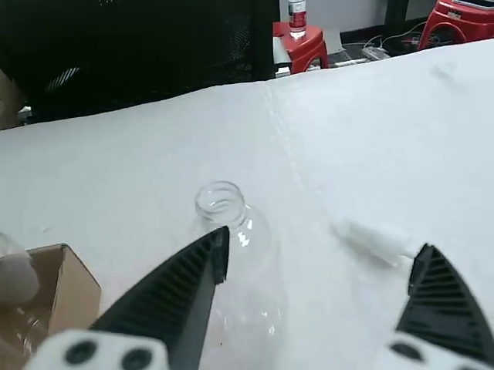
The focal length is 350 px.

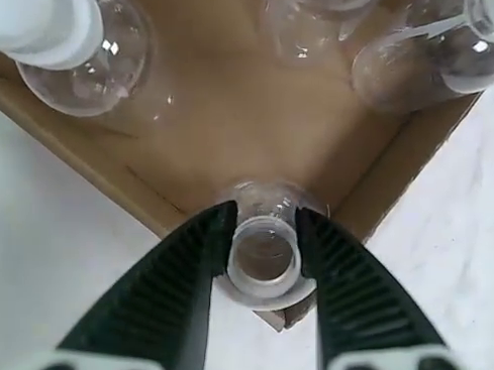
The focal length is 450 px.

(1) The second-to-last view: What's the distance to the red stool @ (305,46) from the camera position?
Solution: approx. 108.1 cm
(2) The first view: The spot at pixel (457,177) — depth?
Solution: approx. 29.8 cm
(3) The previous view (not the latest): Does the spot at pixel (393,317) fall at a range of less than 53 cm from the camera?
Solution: yes
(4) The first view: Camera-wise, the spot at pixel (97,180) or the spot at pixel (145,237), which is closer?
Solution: the spot at pixel (145,237)
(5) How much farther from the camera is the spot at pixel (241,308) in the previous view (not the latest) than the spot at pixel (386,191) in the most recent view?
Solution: 3.2 cm
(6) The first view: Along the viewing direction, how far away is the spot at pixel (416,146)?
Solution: approx. 33.2 cm
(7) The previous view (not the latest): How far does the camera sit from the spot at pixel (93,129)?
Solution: approx. 41.6 cm
